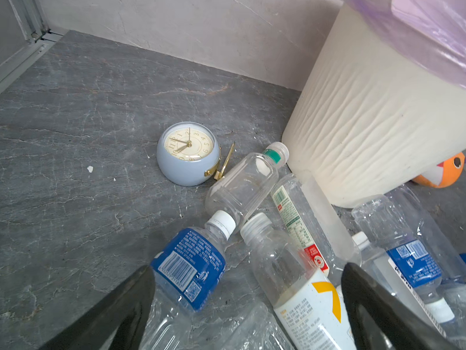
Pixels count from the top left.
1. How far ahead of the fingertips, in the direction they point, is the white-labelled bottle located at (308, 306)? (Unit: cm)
4.9 cm
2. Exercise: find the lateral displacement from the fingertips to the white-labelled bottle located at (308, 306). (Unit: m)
Right: 0.058 m
